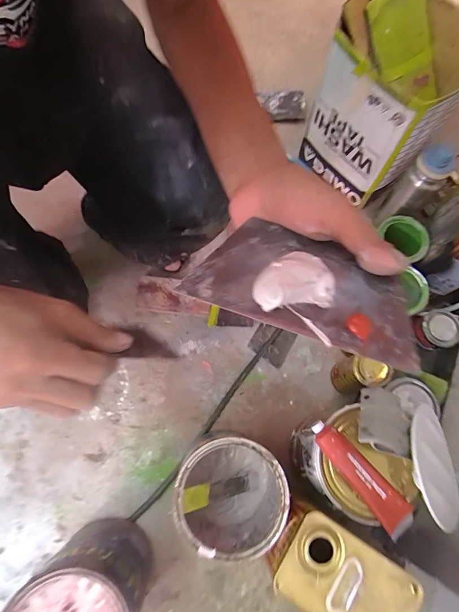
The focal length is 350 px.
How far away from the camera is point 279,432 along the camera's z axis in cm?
68.5

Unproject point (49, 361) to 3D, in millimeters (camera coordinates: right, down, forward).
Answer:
(-129, 41, 251)

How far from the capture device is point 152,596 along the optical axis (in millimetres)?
583

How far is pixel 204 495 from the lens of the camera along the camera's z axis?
0.496 meters

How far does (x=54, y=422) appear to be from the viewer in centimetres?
68.3

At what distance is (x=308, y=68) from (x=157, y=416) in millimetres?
1004

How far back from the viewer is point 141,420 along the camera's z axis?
691 millimetres

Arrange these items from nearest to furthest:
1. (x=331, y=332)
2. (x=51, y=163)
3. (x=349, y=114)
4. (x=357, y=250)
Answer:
(x=331, y=332) < (x=357, y=250) < (x=51, y=163) < (x=349, y=114)

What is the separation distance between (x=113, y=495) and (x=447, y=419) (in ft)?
2.047

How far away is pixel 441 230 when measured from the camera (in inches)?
26.54

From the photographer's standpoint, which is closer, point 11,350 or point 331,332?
point 331,332

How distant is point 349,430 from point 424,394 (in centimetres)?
17.9

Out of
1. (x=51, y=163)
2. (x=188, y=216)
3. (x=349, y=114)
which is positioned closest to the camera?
(x=188, y=216)

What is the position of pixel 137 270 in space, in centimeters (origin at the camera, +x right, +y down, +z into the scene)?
(-20.8, -7.7, 79.6)

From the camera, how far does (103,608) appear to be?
42.3 cm

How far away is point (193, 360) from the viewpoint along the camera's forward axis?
2.410ft

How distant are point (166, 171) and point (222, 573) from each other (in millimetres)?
661

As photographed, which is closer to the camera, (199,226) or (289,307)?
(289,307)

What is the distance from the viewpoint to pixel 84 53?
0.365 metres

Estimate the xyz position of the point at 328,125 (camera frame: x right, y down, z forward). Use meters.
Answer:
(0.203, -0.366, 0.726)

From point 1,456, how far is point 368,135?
921mm

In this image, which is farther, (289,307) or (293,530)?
(293,530)

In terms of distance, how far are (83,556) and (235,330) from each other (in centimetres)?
45.8
